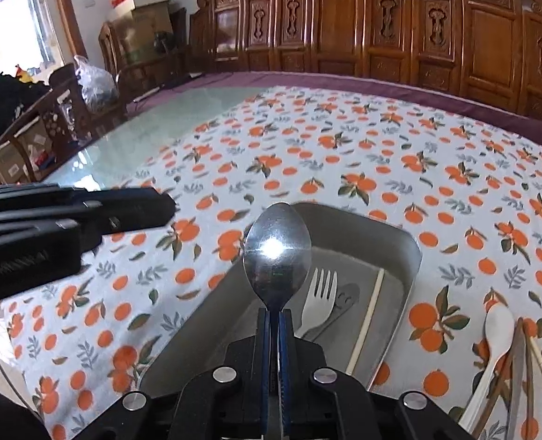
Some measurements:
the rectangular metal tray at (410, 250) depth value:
0.204 meters
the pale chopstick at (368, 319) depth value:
0.208 meters
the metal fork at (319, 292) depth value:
0.225 meters
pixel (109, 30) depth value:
1.356 meters
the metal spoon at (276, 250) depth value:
0.125 meters
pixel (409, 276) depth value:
0.211 meters
